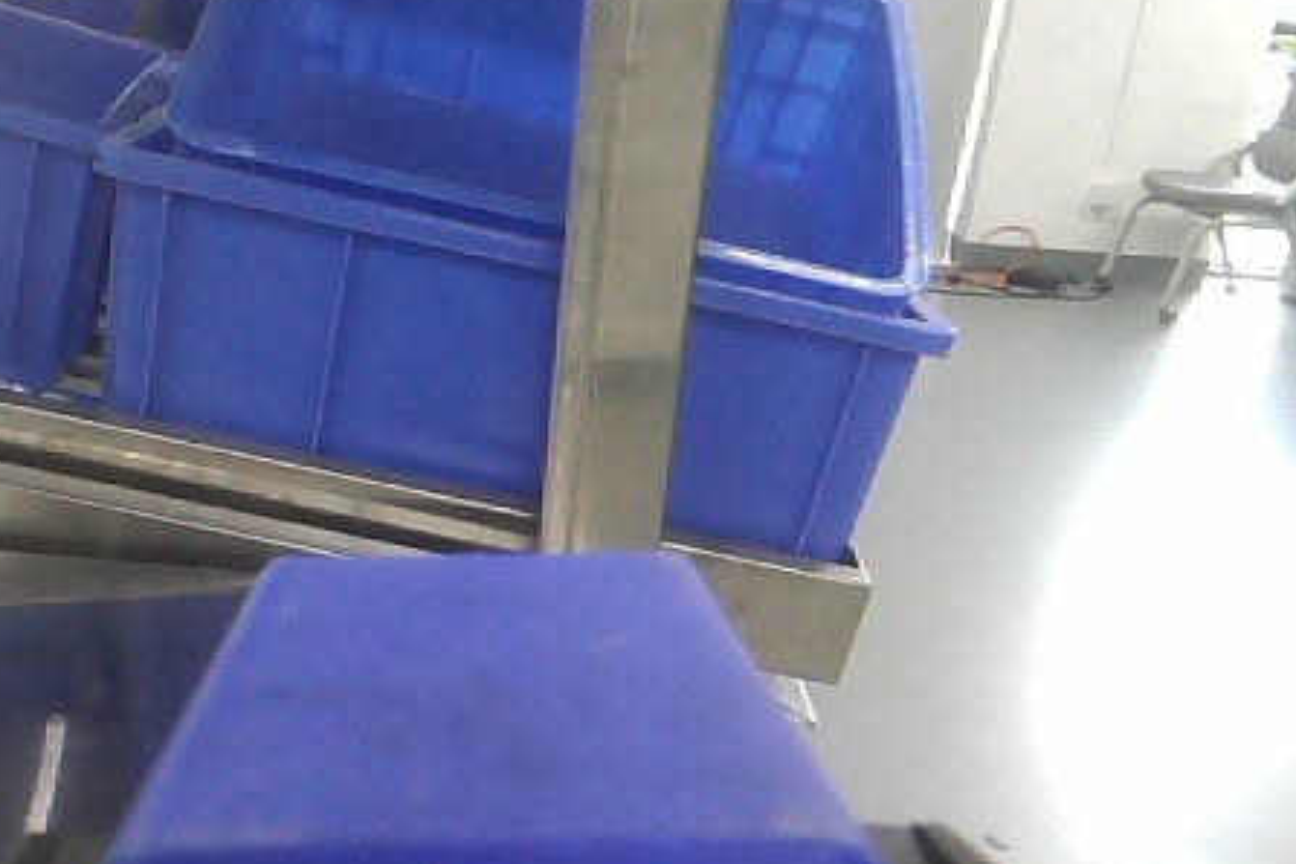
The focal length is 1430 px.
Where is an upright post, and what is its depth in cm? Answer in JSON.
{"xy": [639, 210], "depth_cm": 68.7}
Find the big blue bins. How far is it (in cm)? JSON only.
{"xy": [430, 323], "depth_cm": 78.4}
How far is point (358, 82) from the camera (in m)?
1.013
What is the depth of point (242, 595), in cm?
73.2
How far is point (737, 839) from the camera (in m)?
0.074
